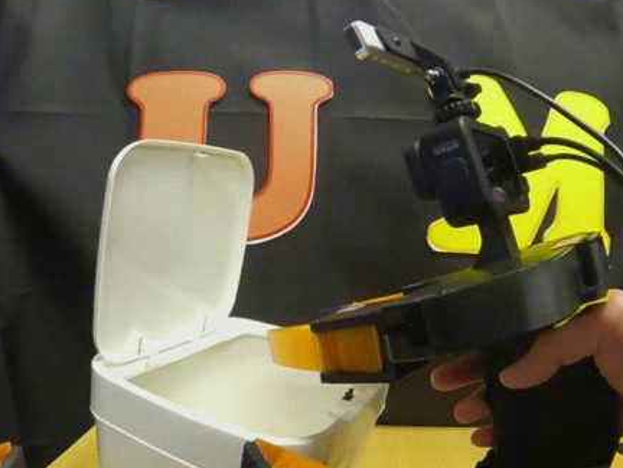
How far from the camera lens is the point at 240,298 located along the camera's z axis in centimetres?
71.2

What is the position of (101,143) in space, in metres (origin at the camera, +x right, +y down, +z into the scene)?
(-0.329, -0.172, 0.676)

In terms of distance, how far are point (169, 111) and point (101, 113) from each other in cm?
11.6

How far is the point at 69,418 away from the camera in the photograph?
0.69 metres

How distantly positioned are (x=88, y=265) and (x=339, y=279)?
15.73 inches

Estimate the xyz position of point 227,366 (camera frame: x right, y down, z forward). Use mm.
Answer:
(-83, 156, 459)

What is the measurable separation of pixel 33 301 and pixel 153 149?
536mm

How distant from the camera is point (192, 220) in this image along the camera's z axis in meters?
0.39

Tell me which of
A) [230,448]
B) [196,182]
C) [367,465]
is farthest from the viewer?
[367,465]

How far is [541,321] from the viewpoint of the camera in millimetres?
149

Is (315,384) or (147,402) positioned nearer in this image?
(147,402)

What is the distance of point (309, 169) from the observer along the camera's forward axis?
27.70 inches

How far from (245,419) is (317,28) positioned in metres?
0.66

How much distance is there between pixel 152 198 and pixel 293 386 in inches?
10.30

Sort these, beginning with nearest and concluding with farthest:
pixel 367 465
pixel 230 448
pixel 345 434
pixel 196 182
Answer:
1. pixel 230 448
2. pixel 345 434
3. pixel 196 182
4. pixel 367 465

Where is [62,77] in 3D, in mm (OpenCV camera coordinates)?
(-394, -313, 655)

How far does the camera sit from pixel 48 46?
64.4cm

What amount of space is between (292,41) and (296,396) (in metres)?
0.59

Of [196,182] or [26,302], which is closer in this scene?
[196,182]

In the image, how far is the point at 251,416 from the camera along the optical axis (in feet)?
1.53

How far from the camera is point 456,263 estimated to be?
27.99 inches

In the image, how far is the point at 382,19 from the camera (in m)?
0.69

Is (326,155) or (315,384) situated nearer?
(315,384)
